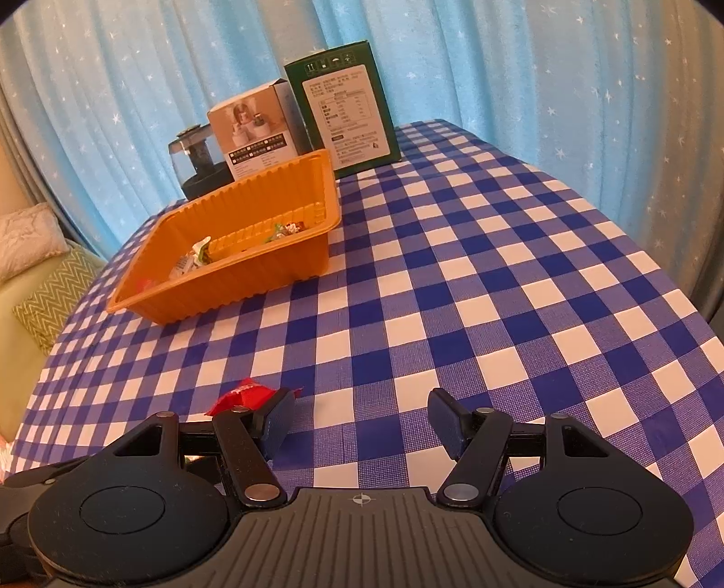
Distance of point (456,348) relative to point (118,201) in centimeters? Round it. Number only. -> 139
Check whether the distance from the camera to point (518,299) exceeds 20cm. True or false? -> True.
Kindly provide the distance between point (510,324) and point (518,299). Use centimeters. Round it. Number only. -> 3
What's the depth of point (118,201) in this frame in centimeters? Round it. Number only. -> 106
Find the depth of point (456,348). Use centimeters. Round it. Number only. -> 22
Please tell me the depth of point (569,555) as seen from the camera. Use centimeters. Round it. Number only. -> 3
Where along the depth axis is point (503,323), counting from the camera in centimeters? Round it. Number only. -> 23
Find the distance between point (531,245) and point (503,323). Use centimeters. Round it. Number only. -> 10
